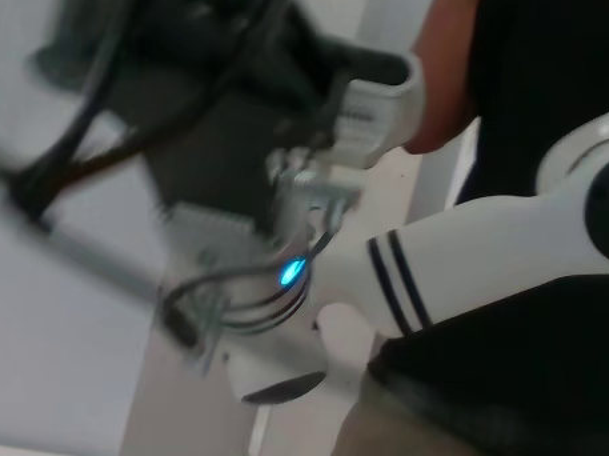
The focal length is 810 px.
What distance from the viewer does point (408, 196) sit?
59.69 inches

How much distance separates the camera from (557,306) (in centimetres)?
74.4

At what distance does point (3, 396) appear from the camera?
68.0cm

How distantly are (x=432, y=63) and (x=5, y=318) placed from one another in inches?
18.30

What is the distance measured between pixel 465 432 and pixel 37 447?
39.1 cm

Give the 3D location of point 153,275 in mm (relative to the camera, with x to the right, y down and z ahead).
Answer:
(-125, 39, 673)

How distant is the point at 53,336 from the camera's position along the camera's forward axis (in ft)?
2.239

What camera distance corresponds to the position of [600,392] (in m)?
0.737

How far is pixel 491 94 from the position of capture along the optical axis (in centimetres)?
81.7

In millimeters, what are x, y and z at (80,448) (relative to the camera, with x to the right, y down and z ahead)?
(-198, 196, 730)

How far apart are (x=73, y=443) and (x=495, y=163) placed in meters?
0.476

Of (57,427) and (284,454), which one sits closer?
(57,427)

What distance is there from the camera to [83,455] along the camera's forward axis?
2.409ft

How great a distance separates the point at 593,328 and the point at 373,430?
0.240 m

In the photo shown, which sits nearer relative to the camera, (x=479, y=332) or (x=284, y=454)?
(x=479, y=332)

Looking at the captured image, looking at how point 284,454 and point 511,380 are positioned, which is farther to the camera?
point 284,454

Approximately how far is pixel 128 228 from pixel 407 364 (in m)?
0.327

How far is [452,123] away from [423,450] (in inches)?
13.06

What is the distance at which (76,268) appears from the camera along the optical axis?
0.682 meters

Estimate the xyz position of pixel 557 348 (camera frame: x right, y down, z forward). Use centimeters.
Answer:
(23.0, 11.0, 74.4)

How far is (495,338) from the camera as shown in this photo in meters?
0.771
